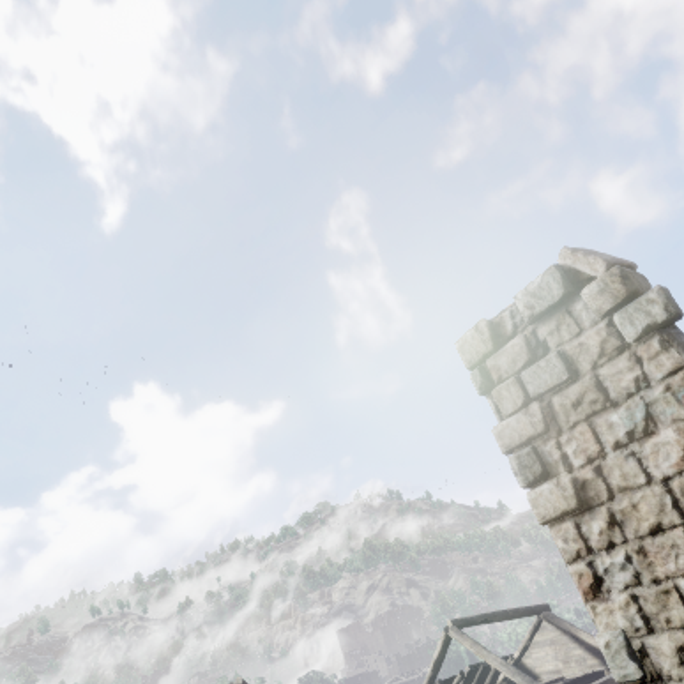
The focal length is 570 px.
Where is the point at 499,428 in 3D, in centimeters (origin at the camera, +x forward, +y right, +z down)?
(670, 183, 107)

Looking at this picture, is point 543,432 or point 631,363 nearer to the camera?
point 631,363

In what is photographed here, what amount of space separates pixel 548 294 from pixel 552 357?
0.69 m

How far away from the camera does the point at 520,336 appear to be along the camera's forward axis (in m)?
6.62

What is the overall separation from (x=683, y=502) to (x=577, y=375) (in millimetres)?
1563

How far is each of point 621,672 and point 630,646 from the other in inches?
11.2

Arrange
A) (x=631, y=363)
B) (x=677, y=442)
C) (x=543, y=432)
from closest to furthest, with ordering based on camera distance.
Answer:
(x=677, y=442) < (x=631, y=363) < (x=543, y=432)

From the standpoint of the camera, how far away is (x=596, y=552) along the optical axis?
18.8ft

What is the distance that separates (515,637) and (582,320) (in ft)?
269

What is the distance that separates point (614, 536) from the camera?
5629mm

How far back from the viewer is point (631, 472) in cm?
559

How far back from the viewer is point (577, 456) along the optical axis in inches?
237

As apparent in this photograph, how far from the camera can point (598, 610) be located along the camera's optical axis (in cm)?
564

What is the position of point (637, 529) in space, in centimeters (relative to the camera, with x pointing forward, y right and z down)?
(548, 285, 186)

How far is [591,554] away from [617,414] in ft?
4.81

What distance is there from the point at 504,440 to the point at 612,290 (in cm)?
198

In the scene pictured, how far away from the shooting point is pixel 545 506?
6.14 m

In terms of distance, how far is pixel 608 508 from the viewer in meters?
5.71

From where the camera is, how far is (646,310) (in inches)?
223

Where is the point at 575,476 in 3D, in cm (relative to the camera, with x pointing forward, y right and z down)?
(600, 245, 147)

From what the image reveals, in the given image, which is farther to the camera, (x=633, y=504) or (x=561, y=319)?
(x=561, y=319)

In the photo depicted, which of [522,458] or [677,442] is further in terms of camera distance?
[522,458]

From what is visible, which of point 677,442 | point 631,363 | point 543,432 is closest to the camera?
point 677,442
